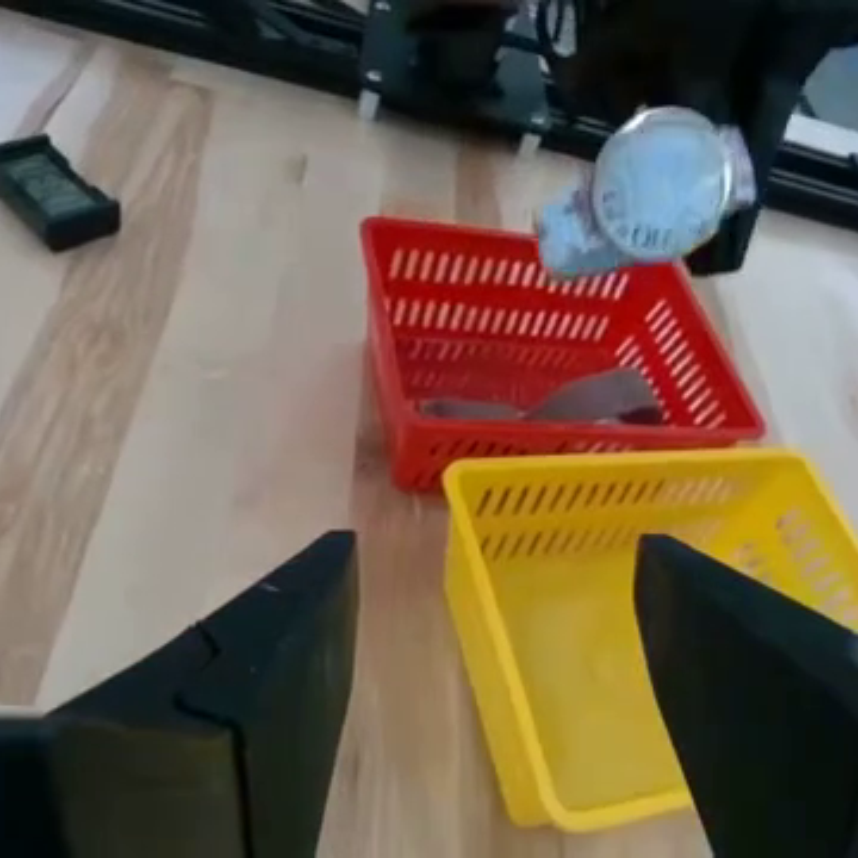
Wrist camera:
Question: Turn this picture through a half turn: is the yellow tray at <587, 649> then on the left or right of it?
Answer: left

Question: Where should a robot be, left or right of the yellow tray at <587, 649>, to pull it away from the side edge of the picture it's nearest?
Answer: left

